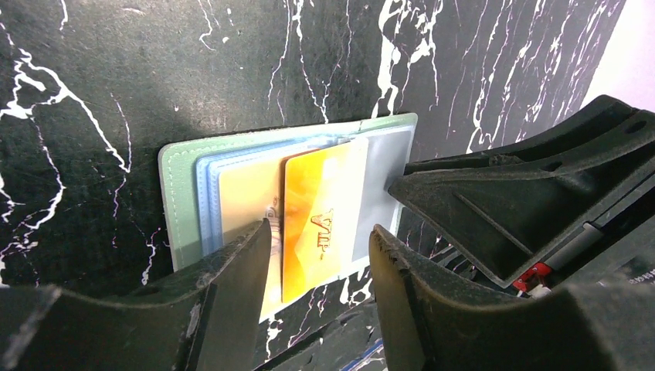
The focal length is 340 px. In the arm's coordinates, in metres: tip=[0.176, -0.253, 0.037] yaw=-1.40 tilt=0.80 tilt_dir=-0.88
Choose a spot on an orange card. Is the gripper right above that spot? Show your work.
Orange card: at (316, 224)
Where the gripper would land: (294, 214)
Gap right in the picture ≈ 0.014 m
Gap up in the picture ≈ -0.012 m
Picture right, in the arm's axes = (cos(yaw), sin(yaw)) = (cos(-1.40), sin(-1.40)) = (0.170, -0.985)
Picture up, in the arm's axes = (-sin(yaw), cos(yaw)) = (0.985, 0.170)
Move = gap right * picture right + gap up * picture up = 0.014 * (0.170, -0.985) + (-0.012) * (0.985, 0.170) = (-0.009, -0.016) m
Goal = tip + move = (0.176, -0.253) + (-0.009, -0.016) = (0.167, -0.269) m
Length of the move = sqrt((-0.009)^2 + (-0.016)^2) = 0.018 m
Lined up (within 0.02 m)? 0.018 < 0.02, so yes
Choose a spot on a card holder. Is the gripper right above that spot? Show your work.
Card holder: at (179, 201)
Where the gripper would land: (294, 214)
Gap right in the picture ≈ -0.047 m
Gap up in the picture ≈ 0.023 m
Picture right, in the arm's axes = (cos(yaw), sin(yaw)) = (cos(-1.40), sin(-1.40)) = (0.170, -0.985)
Picture up, in the arm's axes = (-sin(yaw), cos(yaw)) = (0.985, 0.170)
Move = gap right * picture right + gap up * picture up = -0.047 * (0.170, -0.985) + 0.023 * (0.985, 0.170) = (0.015, 0.050) m
Goal = tip + move = (0.176, -0.253) + (0.015, 0.050) = (0.191, -0.203) m
Length of the move = sqrt(0.015^2 + 0.050^2) = 0.052 m
Lined up (within 0.02 m)? 0.052 >= 0.02, so no
